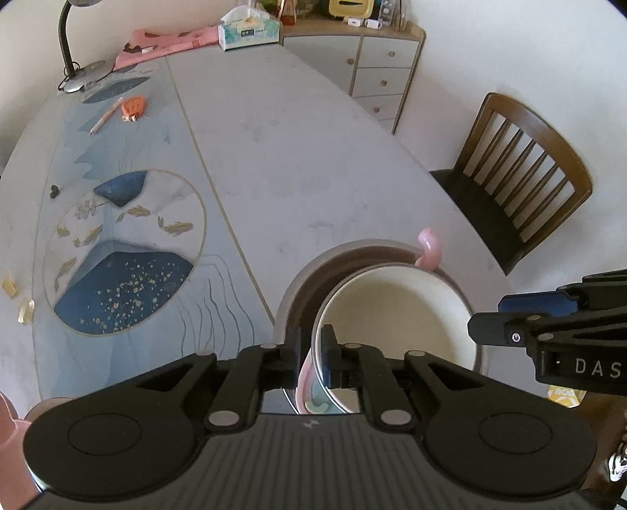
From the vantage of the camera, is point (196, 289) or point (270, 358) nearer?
point (270, 358)

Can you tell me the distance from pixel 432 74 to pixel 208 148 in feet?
3.403

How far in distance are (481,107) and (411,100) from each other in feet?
1.461

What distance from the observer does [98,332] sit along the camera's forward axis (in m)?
0.253

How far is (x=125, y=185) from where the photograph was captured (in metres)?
0.361

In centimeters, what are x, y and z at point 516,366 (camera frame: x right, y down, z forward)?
(25.0, 12.7, 27.4)

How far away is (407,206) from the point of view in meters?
0.382

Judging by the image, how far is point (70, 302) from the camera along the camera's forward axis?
0.863 feet

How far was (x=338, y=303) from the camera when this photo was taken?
0.196 m

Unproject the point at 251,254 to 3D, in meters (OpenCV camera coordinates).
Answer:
(-0.065, -0.008, 0.322)

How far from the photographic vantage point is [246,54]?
634 millimetres

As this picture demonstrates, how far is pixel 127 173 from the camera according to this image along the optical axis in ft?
1.229

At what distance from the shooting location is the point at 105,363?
0.238m

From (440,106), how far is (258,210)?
3.452ft

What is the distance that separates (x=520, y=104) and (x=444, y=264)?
0.761 m

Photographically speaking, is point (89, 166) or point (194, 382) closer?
point (194, 382)

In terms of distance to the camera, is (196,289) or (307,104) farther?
(307,104)

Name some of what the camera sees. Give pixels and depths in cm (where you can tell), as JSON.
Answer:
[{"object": "tissue box", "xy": [248, 33], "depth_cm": 62.3}, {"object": "wide brown dish", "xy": [313, 274], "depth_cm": 25.3}, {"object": "pink flamingo-handled bowl", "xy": [429, 251], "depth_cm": 23.3}, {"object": "blue fish-pattern mat", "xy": [117, 251], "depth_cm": 30.6}, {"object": "oval grey table", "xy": [294, 156], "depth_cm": 41.1}, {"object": "desk lamp", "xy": [78, 74]}]
